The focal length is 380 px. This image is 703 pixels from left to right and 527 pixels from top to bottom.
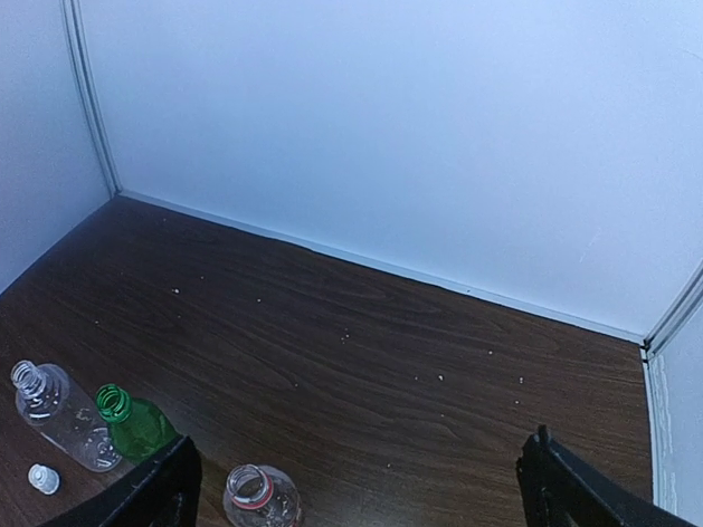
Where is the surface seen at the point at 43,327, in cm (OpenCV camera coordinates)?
(-50.6, 10.6, 47.3)

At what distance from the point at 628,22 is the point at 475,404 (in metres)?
0.497

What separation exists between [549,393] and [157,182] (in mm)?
817

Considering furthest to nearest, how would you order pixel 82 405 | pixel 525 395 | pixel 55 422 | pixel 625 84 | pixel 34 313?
pixel 34 313 → pixel 525 395 → pixel 625 84 → pixel 82 405 → pixel 55 422

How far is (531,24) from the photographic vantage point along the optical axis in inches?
13.36

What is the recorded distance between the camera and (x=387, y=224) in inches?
23.09

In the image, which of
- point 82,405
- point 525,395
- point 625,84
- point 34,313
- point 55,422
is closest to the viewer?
point 55,422

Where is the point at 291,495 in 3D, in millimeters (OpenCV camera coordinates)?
(-47, 178, 252)

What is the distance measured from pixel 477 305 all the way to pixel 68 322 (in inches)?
25.65

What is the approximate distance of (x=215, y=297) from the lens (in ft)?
1.798

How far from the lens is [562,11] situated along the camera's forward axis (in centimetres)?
31.5

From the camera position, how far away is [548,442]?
0.081m

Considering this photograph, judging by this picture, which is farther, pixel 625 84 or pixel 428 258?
pixel 428 258

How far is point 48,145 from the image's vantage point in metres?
0.591

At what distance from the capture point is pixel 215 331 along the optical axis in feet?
1.647

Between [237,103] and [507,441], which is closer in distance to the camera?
[507,441]

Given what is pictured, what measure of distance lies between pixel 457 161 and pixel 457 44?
0.157 meters

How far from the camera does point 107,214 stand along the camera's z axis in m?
0.704

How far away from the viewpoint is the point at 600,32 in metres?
0.310

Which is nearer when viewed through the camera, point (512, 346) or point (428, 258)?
point (512, 346)

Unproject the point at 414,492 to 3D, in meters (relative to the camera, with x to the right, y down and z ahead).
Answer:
(0.066, 0.245, 0.350)

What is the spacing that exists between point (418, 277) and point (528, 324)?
7.44 inches

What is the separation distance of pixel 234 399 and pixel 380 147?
0.383 m
